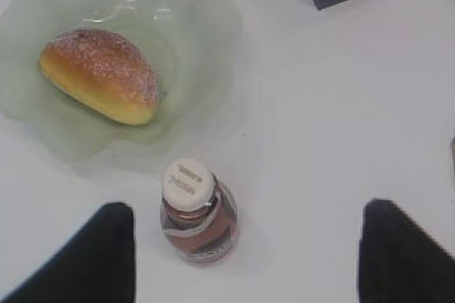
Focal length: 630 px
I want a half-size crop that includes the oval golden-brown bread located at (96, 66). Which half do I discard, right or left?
Right.
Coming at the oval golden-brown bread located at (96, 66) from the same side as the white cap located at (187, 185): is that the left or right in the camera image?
Right.
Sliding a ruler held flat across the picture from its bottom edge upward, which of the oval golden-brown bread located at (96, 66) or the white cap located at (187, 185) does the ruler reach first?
The white cap.
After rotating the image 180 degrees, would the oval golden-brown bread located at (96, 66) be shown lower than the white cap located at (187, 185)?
Yes.
